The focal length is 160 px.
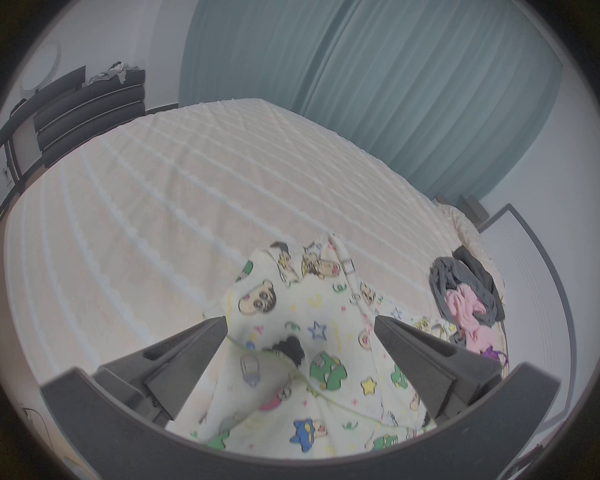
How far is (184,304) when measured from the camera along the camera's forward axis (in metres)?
0.160

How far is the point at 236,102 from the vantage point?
0.687m

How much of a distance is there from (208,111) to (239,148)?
1.251ft

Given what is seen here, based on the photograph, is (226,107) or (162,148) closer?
(162,148)

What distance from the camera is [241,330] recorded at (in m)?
0.167

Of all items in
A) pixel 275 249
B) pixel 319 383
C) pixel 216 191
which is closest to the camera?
pixel 319 383

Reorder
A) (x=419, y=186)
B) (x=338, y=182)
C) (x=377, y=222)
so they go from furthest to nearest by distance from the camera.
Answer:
1. (x=419, y=186)
2. (x=338, y=182)
3. (x=377, y=222)

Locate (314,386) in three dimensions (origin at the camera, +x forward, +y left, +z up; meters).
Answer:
(0.150, -0.018, -0.173)

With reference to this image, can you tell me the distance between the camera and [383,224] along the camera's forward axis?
0.429 meters

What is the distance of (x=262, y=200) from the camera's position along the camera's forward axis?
0.307m

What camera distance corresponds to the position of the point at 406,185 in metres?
0.809

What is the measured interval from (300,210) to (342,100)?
1.207 m

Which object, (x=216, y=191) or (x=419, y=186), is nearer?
(x=216, y=191)

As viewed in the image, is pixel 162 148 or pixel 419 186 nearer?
pixel 162 148

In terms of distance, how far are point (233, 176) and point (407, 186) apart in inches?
36.57

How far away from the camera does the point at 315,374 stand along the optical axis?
15.9cm

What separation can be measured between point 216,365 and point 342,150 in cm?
85.8

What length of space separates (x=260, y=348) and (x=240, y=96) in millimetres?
1779

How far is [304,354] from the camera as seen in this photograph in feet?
0.564

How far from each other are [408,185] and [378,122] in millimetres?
565

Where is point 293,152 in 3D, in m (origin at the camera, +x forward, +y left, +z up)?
(0.483, 0.019, 0.279)

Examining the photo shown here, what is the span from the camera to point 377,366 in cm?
18.9

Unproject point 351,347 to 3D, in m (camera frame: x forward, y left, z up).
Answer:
(0.195, -0.073, -0.150)
